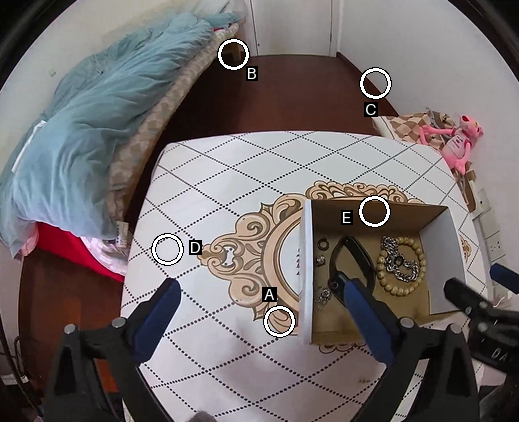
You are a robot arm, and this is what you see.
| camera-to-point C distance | 109.9 cm. |
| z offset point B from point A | 143.8 cm. |
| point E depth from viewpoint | 18.1 cm. |
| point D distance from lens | 24.0 cm. |
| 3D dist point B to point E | 221.3 cm. |
